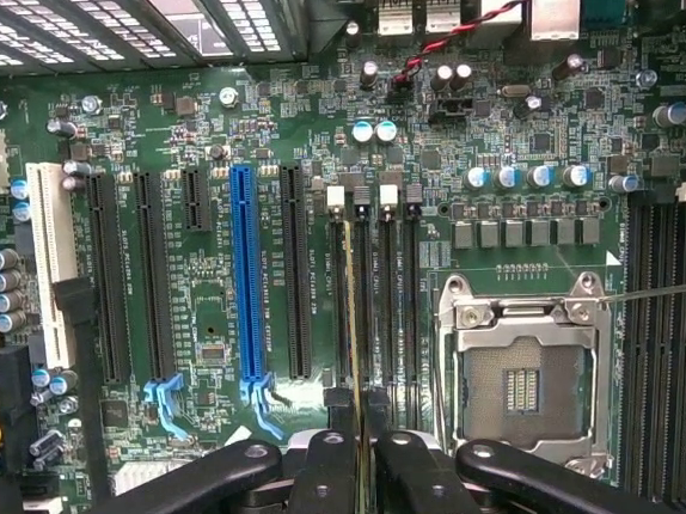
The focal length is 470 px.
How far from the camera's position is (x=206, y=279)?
20.5cm

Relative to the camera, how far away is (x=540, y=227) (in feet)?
0.64

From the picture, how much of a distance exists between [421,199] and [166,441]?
15.8 cm

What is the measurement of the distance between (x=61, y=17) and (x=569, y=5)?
16.6 centimetres

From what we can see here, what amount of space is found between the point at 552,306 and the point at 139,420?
0.19 m

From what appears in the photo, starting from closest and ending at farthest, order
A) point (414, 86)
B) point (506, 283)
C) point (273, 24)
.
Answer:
point (273, 24)
point (414, 86)
point (506, 283)

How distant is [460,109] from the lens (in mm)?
187

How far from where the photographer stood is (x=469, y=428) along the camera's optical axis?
0.677ft

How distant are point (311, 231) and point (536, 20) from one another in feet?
0.37

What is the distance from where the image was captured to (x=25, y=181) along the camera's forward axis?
20.1 cm

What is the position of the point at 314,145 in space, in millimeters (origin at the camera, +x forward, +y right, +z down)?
(198, -12, -47)

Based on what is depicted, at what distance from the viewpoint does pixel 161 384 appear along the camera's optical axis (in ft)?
0.65

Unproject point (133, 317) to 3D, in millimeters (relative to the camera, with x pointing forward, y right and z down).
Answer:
(207, -93, 27)

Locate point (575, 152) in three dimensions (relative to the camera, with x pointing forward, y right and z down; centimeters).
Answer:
(19.6, 9.7, -4.4)

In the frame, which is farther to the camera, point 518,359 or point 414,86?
point 518,359

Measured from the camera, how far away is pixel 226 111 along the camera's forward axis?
197 mm

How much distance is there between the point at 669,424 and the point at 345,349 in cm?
14.7

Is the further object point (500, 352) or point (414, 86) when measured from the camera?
point (500, 352)

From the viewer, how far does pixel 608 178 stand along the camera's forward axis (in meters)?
0.20

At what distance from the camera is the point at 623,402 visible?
0.21m

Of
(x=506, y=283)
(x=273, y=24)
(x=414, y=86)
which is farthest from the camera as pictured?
(x=506, y=283)

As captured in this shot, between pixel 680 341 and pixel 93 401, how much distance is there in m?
0.26

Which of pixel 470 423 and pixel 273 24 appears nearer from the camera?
pixel 273 24
